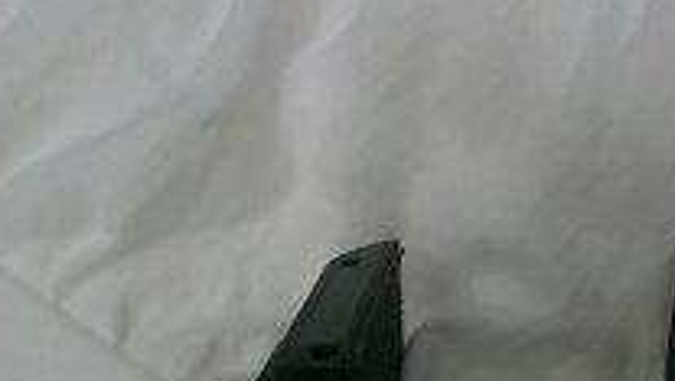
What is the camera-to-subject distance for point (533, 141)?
14.3 centimetres

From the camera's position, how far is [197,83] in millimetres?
173

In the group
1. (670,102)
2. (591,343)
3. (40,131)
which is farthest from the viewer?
(40,131)

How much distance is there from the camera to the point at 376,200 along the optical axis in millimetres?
141

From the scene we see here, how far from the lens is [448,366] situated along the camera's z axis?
0.366ft

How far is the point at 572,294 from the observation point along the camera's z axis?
0.357ft

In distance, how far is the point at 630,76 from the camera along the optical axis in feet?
0.46

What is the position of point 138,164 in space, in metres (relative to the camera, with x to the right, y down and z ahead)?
(-0.043, -0.005, 0.169)

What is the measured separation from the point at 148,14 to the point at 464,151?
0.289 feet

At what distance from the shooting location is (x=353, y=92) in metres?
0.16

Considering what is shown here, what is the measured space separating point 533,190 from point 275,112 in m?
0.06

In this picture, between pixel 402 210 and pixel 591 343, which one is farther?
pixel 402 210

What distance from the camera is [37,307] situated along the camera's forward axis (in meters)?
0.17

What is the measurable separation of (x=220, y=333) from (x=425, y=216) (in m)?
0.04

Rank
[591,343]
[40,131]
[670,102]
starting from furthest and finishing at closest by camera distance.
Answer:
[40,131]
[670,102]
[591,343]

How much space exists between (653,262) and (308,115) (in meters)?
0.08

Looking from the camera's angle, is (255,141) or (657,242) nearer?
(657,242)

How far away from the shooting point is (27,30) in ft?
0.64

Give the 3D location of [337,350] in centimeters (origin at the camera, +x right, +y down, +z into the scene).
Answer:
(0.0, 1.7, 7.5)

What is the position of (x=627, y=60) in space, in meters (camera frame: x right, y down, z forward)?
(0.060, -0.027, 0.142)

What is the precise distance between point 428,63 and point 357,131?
22 millimetres
